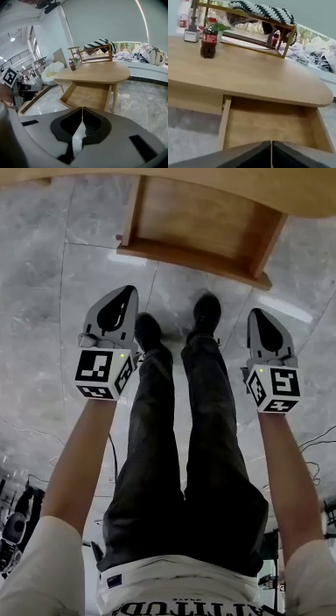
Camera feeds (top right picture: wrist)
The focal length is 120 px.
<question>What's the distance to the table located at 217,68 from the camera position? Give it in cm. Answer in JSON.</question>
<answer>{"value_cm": 43.5}</answer>
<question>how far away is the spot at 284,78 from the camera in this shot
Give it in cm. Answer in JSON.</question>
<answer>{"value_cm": 50.4}</answer>
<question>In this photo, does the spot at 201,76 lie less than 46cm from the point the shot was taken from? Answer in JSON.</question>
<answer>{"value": true}</answer>
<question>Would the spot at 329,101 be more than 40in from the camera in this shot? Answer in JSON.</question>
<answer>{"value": false}</answer>
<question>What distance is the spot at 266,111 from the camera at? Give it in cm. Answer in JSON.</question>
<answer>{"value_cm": 44.4}</answer>
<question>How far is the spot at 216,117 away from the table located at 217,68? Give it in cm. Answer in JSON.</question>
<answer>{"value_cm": 48.3}</answer>
